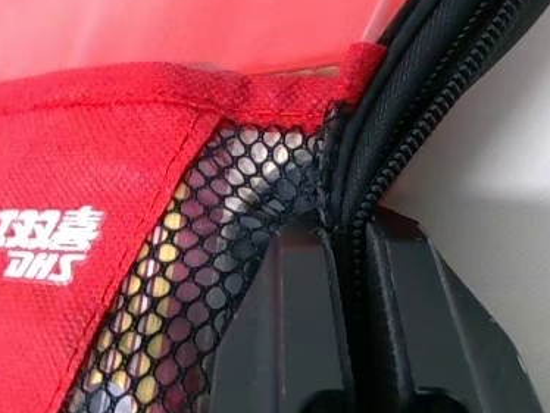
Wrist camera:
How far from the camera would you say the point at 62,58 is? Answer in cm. 13.8 centimetres.
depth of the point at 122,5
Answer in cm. 13.5 centimetres.
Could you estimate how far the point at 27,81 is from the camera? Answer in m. 0.132 metres.
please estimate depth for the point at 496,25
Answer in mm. 80 millimetres.
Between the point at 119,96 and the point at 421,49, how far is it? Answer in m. 0.063 metres.
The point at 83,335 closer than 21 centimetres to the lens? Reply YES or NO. YES.
